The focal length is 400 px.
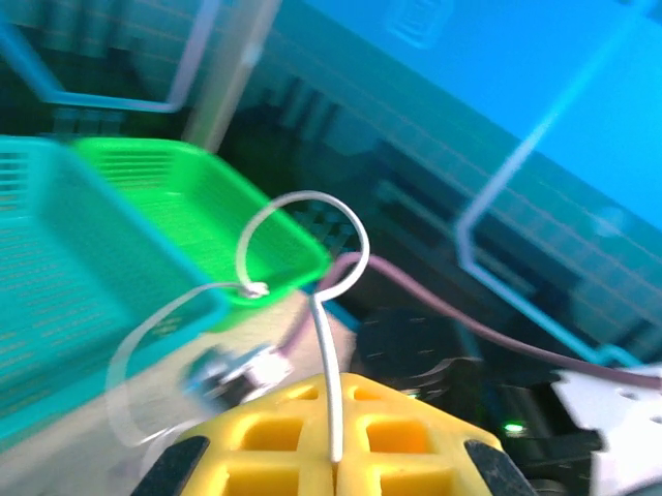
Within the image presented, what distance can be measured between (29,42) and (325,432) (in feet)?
1.966

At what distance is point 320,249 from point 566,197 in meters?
0.377

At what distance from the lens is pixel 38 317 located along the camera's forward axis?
0.429 m

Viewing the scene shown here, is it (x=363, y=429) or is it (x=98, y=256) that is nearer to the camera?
(x=363, y=429)

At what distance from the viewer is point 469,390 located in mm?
212

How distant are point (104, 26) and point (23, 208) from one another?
0.262 meters

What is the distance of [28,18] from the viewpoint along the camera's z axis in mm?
452

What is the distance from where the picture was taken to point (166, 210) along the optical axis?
0.709 meters

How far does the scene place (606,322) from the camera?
585mm

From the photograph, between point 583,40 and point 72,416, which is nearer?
point 72,416

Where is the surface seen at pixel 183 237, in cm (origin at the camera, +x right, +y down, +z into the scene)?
(-24.7, -1.7, 67.4)

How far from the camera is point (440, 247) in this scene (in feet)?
2.177

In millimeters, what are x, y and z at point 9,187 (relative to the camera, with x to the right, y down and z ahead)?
(-403, -75, 500)

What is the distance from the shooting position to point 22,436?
0.338 meters

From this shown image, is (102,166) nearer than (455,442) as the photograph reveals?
No

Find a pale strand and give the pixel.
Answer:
(327, 351)

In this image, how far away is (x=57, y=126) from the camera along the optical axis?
557 millimetres

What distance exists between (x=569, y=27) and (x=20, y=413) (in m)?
0.704
